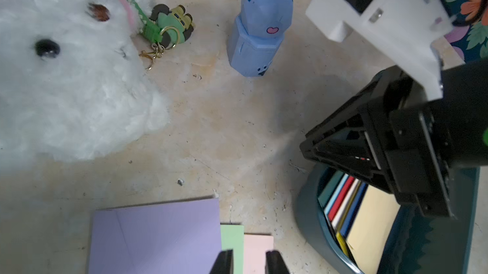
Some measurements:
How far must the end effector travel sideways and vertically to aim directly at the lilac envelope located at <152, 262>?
0.089 m left / 0.093 m down
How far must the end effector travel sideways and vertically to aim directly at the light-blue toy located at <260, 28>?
0.008 m right / 0.079 m up
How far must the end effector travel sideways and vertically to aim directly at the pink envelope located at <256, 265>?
0.004 m right / 0.118 m down
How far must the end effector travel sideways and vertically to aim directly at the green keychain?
0.103 m left / 0.084 m up
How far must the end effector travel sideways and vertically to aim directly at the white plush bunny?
0.129 m left / 0.060 m up
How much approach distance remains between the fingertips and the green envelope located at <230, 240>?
~0.089 m
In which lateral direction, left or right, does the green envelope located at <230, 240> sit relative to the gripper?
Left
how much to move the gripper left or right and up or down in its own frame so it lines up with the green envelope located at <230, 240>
0.022 m left / 0.097 m down
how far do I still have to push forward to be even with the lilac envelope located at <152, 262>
~0.064 m
